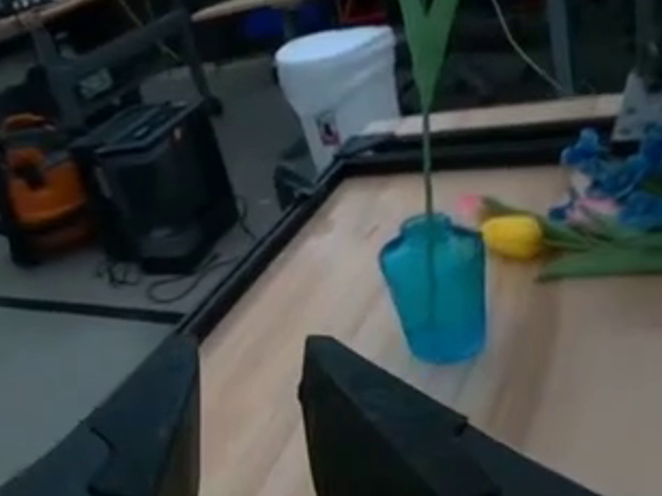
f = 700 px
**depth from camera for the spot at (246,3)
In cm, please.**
310 cm

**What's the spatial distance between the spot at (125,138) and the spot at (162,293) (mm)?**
585 mm

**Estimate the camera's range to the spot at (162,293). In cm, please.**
248 cm

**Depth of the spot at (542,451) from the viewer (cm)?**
42 cm

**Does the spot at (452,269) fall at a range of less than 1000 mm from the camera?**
yes

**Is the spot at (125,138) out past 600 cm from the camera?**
no

